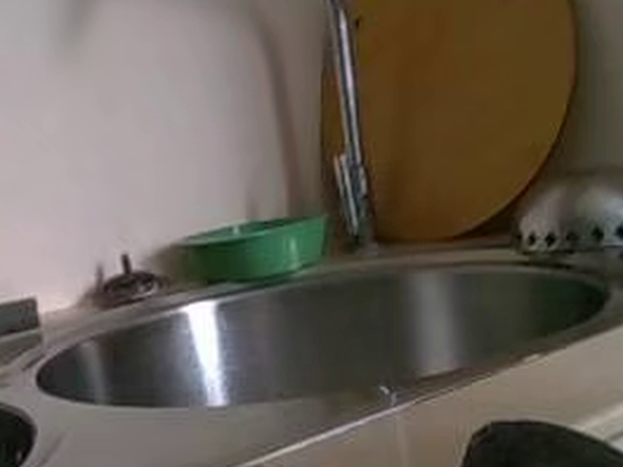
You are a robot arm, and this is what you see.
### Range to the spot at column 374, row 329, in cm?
82.0 cm.

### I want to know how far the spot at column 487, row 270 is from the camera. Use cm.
78.0 cm.

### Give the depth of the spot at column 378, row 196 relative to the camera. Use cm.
96.3 cm.

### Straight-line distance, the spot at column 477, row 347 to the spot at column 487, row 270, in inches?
2.4 in.

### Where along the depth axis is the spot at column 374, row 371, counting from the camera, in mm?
819 mm.

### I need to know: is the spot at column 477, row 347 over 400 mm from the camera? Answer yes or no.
Yes.

